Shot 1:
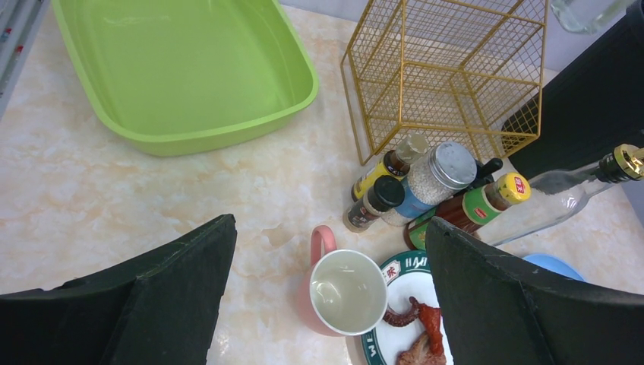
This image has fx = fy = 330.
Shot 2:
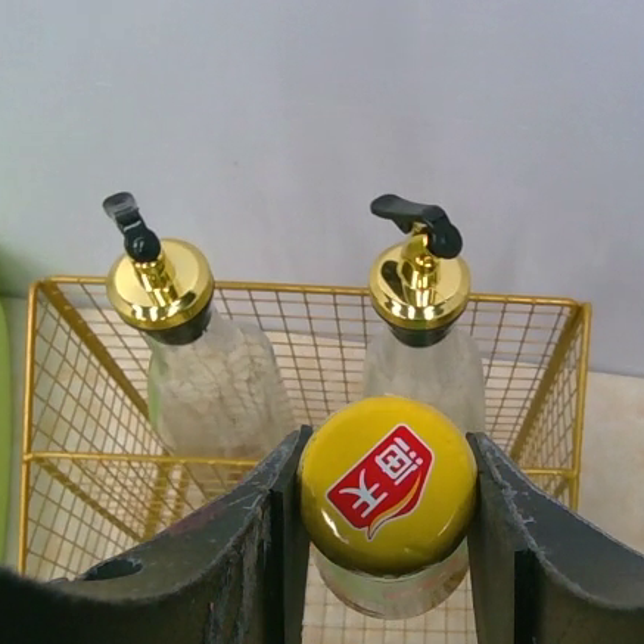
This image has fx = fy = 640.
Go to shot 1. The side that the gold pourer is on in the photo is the right.
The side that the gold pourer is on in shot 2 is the left.
